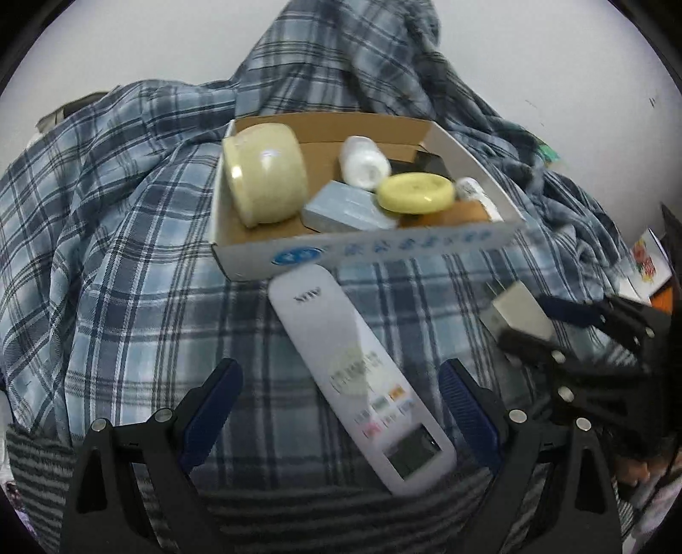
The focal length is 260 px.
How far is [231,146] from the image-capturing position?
0.14 metres

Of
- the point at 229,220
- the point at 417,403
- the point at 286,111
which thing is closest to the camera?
the point at 417,403

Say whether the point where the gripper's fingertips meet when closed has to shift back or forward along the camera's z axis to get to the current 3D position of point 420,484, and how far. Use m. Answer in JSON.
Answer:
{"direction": "back", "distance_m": 0.034}

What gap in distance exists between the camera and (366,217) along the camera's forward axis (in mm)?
180

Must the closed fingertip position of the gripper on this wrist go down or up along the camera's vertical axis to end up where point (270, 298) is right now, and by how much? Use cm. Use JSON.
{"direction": "up", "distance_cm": 2.9}

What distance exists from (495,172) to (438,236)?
0.20m

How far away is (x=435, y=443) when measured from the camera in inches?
4.29

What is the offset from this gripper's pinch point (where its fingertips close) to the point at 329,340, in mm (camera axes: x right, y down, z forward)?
(-6, -7, 7)

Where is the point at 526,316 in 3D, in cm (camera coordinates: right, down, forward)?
(13.1, 2.0, 15.1)

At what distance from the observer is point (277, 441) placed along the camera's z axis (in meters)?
0.12

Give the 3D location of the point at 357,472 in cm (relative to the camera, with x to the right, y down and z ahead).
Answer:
(0.9, 9.5, 11.1)

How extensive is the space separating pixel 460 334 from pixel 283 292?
119mm

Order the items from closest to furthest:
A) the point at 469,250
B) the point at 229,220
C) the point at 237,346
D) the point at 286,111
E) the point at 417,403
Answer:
the point at 417,403
the point at 237,346
the point at 229,220
the point at 469,250
the point at 286,111

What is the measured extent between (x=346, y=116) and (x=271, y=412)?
0.29 metres

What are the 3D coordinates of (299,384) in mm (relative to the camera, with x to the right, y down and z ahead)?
(-23, 53, 135)

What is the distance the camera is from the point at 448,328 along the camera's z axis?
16.4cm

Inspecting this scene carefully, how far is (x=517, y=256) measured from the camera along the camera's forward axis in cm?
21.4

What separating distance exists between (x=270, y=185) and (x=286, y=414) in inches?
5.14

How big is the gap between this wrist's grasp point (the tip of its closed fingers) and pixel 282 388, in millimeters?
37

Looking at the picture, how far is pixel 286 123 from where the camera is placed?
237 mm

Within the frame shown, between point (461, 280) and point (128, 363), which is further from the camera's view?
point (461, 280)

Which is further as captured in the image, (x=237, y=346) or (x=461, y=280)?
(x=461, y=280)

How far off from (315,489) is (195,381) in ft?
0.29

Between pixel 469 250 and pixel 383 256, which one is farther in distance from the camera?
pixel 469 250

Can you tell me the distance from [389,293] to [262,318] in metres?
0.08

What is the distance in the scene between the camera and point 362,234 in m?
0.15

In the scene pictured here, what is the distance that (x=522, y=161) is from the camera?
26.8 centimetres
